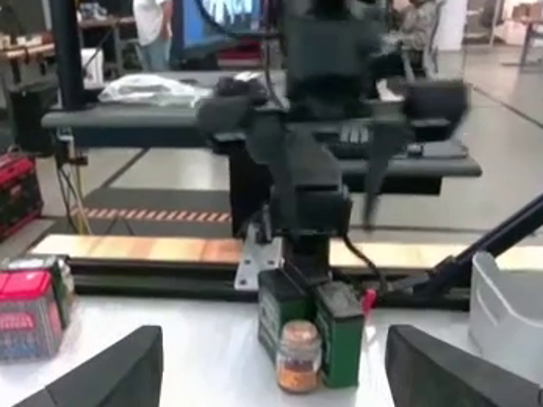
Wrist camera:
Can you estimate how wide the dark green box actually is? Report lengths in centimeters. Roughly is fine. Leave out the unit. 4
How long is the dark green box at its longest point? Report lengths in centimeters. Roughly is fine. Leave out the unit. 10
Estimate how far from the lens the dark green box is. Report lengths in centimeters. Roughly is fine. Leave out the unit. 44
